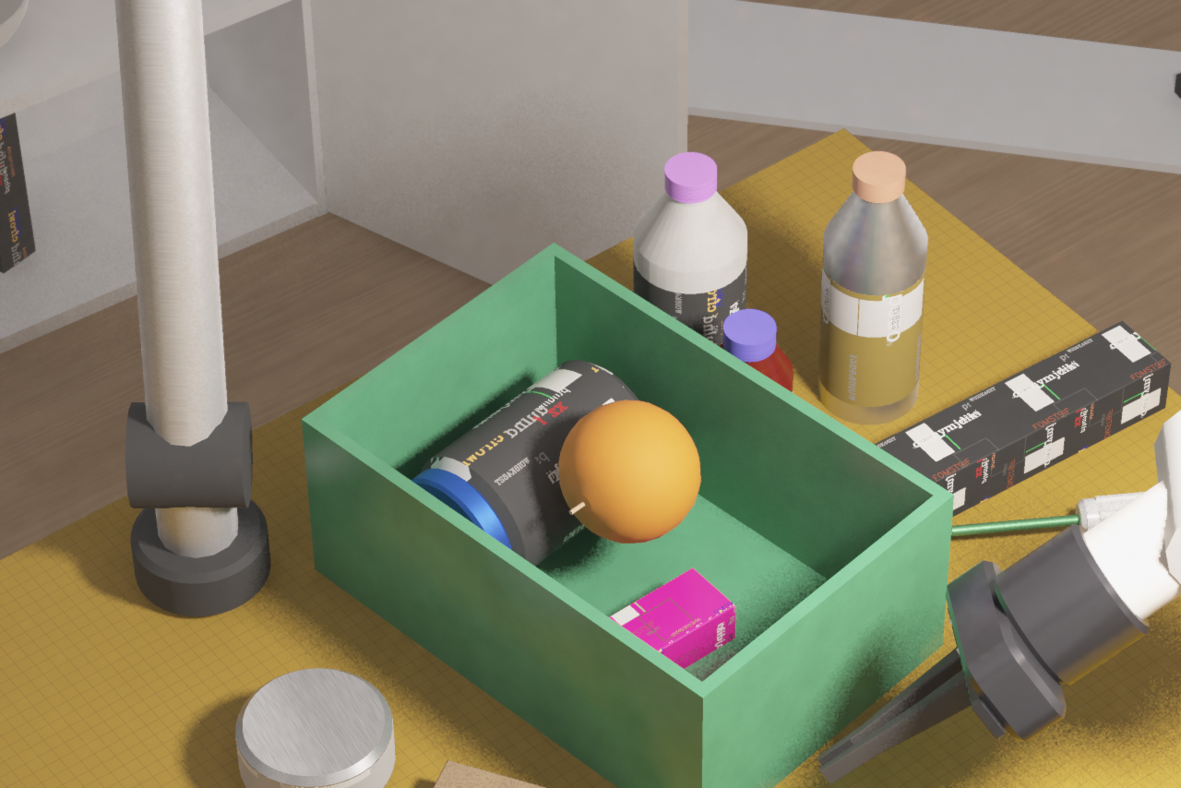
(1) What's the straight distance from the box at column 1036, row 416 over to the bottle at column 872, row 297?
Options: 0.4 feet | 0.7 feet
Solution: 0.4 feet
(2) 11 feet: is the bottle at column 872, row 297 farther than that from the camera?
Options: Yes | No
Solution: No
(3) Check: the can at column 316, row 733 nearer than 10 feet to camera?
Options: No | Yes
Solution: Yes
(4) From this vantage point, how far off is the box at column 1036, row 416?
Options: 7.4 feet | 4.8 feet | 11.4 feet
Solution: 7.4 feet
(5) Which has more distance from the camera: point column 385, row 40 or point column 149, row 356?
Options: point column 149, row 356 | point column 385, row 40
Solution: point column 385, row 40
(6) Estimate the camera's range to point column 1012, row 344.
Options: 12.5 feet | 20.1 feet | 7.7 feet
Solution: 7.7 feet
